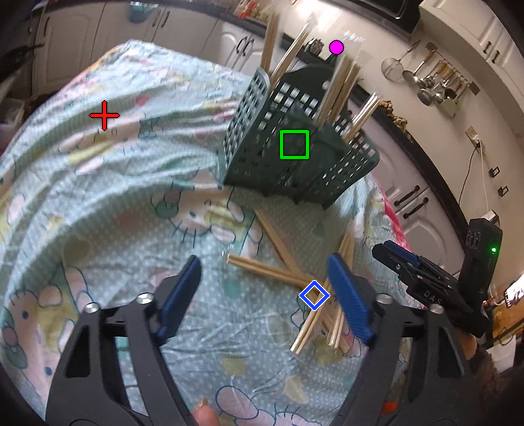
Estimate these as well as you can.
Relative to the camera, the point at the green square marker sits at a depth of 19.0 cm.
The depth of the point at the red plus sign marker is 17.7 cm.
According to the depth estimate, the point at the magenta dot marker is 101.4 cm from the camera.
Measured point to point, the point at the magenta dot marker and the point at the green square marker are 144.7 cm apart.
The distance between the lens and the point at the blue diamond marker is 19.3 cm.
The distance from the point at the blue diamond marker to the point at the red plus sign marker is 33.0 cm.
